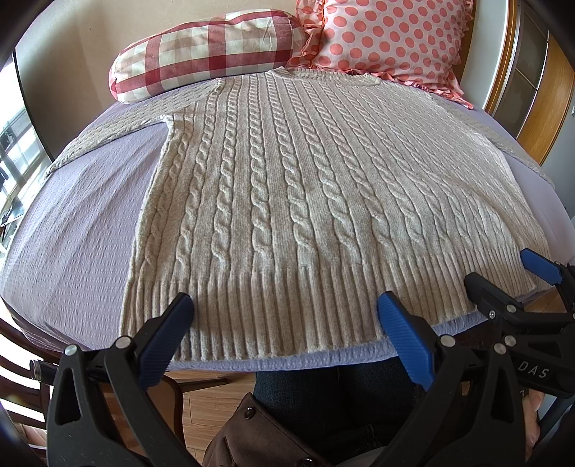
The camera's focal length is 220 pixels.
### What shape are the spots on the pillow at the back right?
Round

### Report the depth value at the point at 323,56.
Approximately 34.6 cm.

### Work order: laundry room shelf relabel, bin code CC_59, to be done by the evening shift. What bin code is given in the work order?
CC_59

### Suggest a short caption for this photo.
Knitted sweater laid out on a bed

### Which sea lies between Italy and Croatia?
The Adriatic Sea lies between Italy and Croatia.

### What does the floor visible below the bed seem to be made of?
Wood or a wood-look material

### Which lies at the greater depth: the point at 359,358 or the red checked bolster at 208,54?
The red checked bolster at 208,54.

